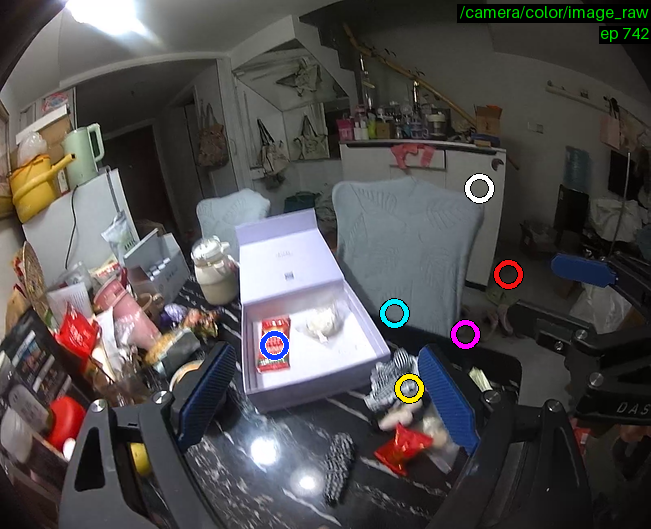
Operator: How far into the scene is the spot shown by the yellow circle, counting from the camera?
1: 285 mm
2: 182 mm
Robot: 1
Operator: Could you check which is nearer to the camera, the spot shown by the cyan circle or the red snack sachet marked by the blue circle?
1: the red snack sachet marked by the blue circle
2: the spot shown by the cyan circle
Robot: 1
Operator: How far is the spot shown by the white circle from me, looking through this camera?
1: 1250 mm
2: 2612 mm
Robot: 1
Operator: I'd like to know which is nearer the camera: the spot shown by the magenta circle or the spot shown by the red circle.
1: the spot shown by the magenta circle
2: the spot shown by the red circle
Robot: 1
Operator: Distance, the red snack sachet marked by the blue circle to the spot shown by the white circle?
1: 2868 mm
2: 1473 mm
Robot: 2
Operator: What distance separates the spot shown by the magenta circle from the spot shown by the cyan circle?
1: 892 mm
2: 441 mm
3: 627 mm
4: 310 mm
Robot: 1
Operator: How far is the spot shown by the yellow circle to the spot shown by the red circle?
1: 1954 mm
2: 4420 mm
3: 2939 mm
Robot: 1
